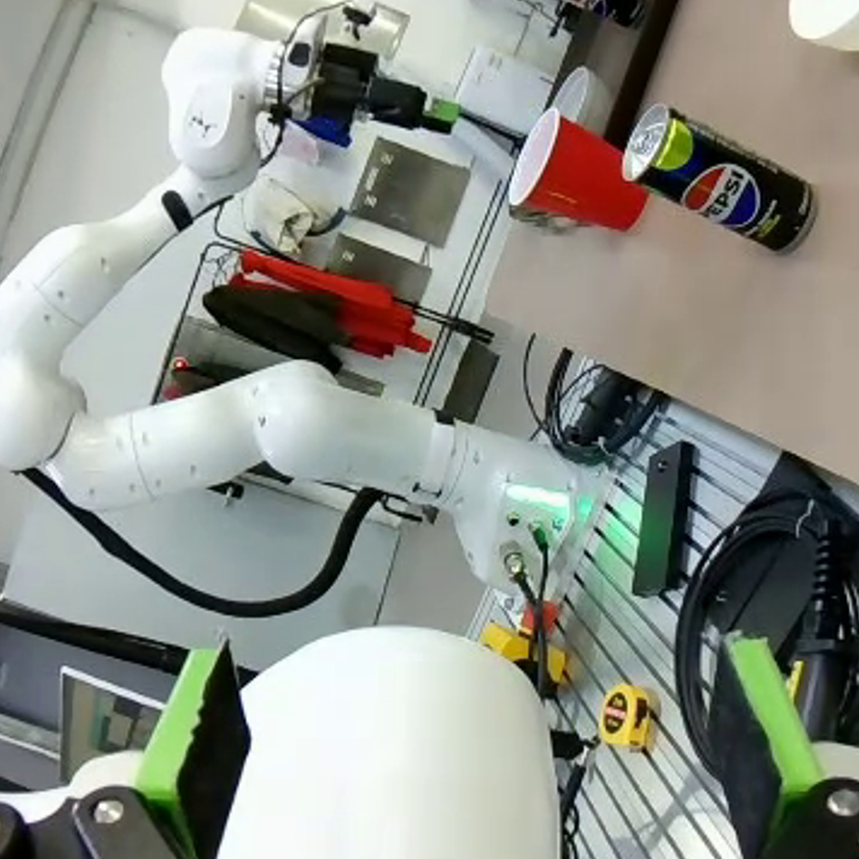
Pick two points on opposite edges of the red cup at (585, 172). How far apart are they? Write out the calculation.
True span ≈ 8.5 cm
Edges: (562, 219), (602, 139)
Span in pixels = √((602 - 562)² + (219 - 139)²) = 89 px
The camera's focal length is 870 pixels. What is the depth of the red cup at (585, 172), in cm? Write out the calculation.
Depth = focal length × true span / span in pixels = 870 × 8.5 / 89 = 83.1 cm
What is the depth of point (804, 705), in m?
0.515
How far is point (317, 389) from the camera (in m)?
0.988
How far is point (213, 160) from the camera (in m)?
0.913
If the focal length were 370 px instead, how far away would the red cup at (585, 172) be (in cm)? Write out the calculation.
Depth = focal length × true span / span in pixels = 370 × 8.5 / 89 = 35.3 cm
